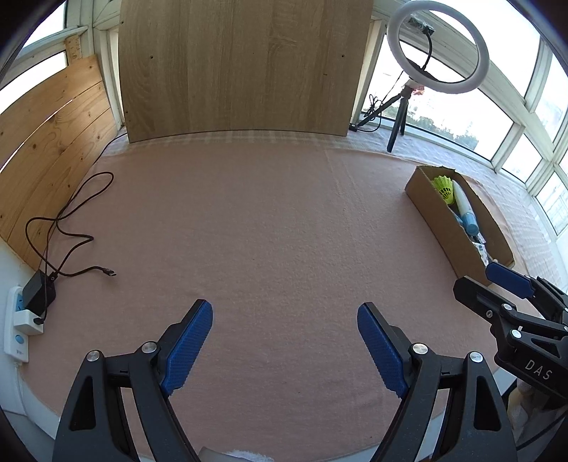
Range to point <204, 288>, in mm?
It's 241 mm away.

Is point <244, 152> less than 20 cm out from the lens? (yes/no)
no

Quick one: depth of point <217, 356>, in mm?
Estimated at 199 mm.

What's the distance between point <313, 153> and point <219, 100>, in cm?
Looks like 24.0 cm.

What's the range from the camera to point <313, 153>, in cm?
It's roughly 41.9 cm from the lens.

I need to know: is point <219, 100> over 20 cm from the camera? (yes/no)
yes

